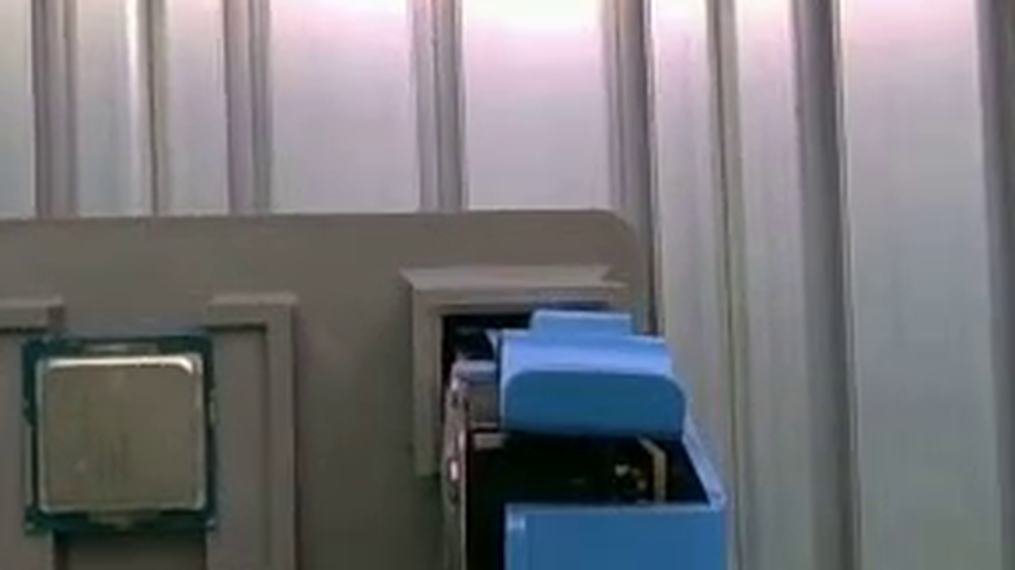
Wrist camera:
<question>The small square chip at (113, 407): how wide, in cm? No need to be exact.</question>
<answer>3 cm</answer>
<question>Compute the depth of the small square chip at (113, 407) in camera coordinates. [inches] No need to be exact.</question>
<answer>10 in</answer>
